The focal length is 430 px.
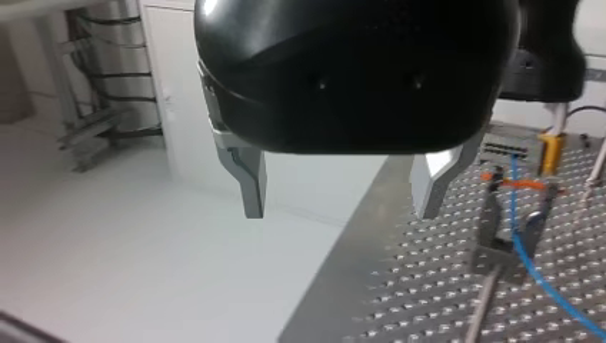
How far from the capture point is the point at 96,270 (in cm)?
137.8

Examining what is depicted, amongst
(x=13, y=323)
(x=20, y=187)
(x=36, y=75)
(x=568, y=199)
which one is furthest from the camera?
(x=36, y=75)

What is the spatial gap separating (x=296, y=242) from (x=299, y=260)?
0.316 feet

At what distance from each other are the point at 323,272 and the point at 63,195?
166.7 cm

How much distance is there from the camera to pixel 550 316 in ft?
1.174

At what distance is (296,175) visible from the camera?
156.0cm

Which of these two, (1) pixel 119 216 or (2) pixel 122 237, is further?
(1) pixel 119 216

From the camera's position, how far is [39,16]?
5.078 ft

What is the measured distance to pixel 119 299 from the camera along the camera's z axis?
128.0 cm

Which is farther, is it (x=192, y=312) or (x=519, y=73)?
(x=192, y=312)

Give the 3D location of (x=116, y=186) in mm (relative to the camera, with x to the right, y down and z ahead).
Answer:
(-784, 23, 1798)

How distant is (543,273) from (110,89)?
1.948 meters

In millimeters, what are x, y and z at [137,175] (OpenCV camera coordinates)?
(-729, -25, 1883)

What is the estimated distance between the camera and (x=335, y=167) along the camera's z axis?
1482mm

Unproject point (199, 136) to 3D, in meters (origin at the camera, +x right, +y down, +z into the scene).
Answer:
(-0.408, -0.169, 1.654)

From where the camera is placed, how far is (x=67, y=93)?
5.681ft

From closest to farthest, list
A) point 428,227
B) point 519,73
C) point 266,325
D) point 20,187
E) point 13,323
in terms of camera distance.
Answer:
1. point 519,73
2. point 13,323
3. point 428,227
4. point 266,325
5. point 20,187

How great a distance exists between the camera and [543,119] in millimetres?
1104

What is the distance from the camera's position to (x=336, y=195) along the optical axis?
1.538 meters

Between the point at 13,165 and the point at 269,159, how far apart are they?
47.99 inches

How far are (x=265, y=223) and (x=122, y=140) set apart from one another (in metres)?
0.974

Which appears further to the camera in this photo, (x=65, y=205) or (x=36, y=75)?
(x=36, y=75)

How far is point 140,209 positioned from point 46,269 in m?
0.381
